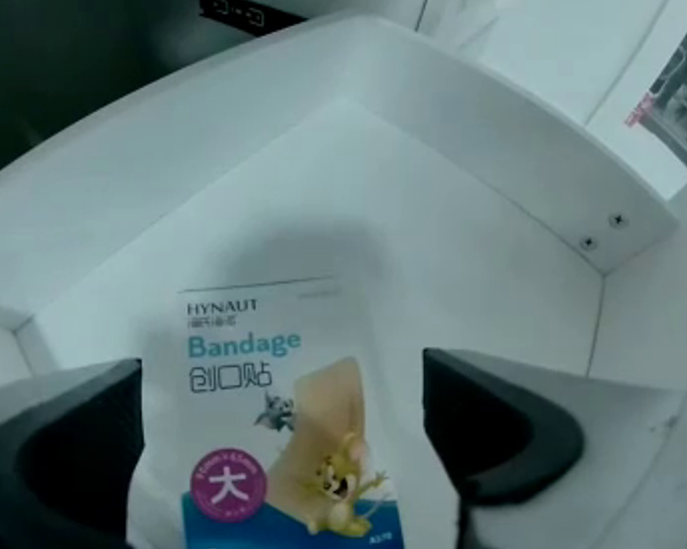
Pick the nearer of the spot seen at [470, 210] and the bandage packet seen at [274, 438]. Answer in a sentence.
Answer:
The nearer one is the bandage packet.
As seen in the photo, which lies farther from the camera: pixel [186, 86] or pixel [422, 172]? Tell me briefly.
Answer:
Pixel [422, 172], I'd say.
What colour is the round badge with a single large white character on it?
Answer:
Purple or magenta
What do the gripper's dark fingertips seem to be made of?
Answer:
They look like they are made of black rubber or plastic.
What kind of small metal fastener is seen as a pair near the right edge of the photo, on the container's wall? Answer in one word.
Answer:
Screw
How far does pixel [58, 30] lie from the point of view of this shot? Answer in a sentence.
Answer:
The depth is 25.0 centimetres.
How far away from the viewer does pixel [96, 216] sit? Answer in a sentence.
Answer:
I'd estimate 13.1 centimetres.
